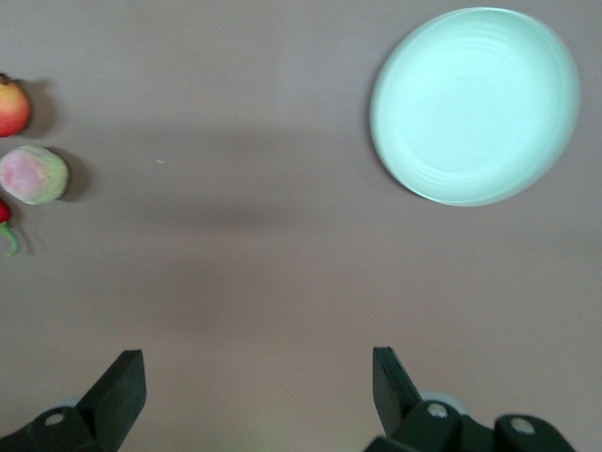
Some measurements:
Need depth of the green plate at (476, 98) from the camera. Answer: 0.466 metres
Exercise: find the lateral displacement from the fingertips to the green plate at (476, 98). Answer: 0.247 metres to the right
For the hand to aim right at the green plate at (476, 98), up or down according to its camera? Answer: up
